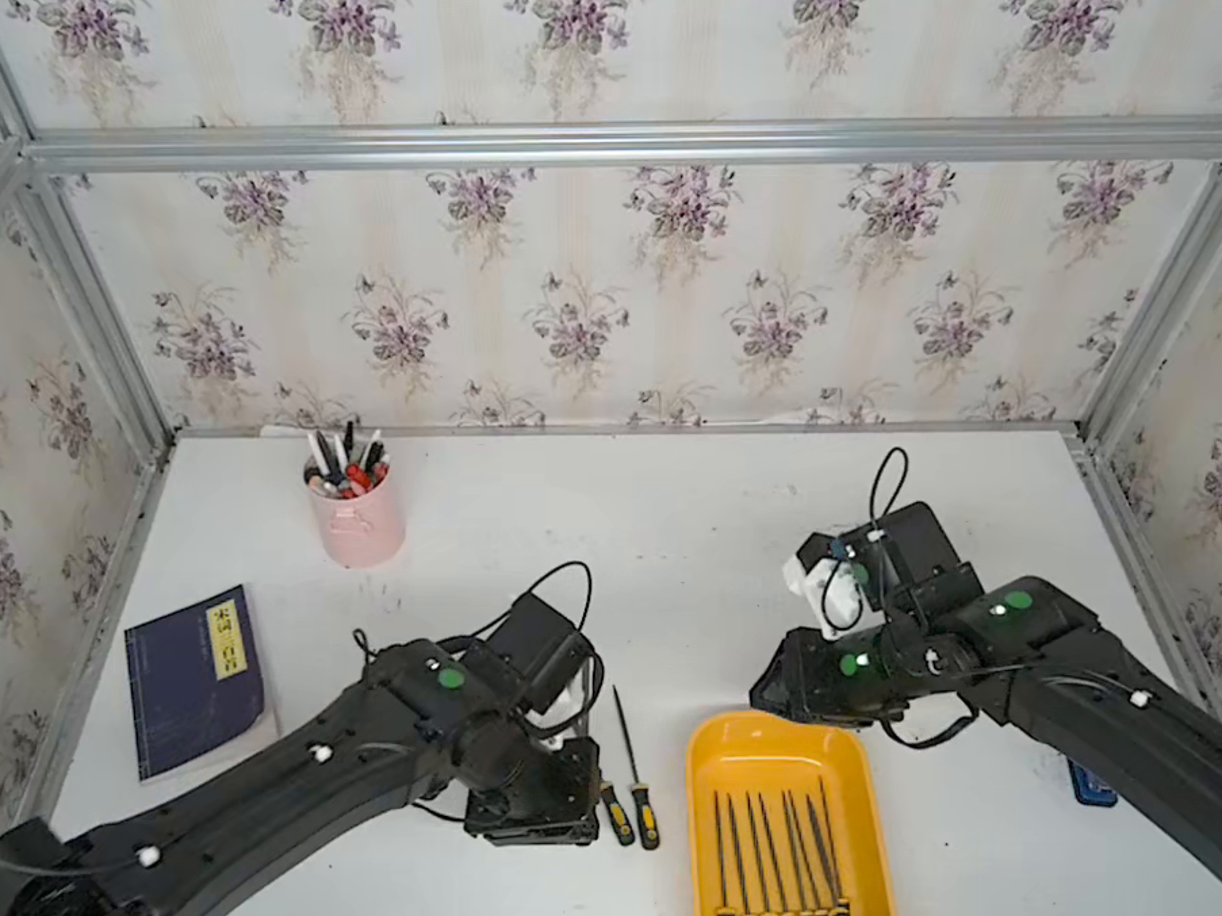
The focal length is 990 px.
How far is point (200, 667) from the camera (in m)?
1.000
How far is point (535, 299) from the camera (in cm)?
113.4
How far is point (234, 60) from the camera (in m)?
0.930
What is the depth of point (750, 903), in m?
0.860
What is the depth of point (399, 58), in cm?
92.3
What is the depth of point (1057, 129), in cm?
96.3
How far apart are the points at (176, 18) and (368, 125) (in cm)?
18.6
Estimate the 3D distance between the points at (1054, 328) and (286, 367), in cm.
91.6
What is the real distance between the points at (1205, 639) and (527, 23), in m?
0.954
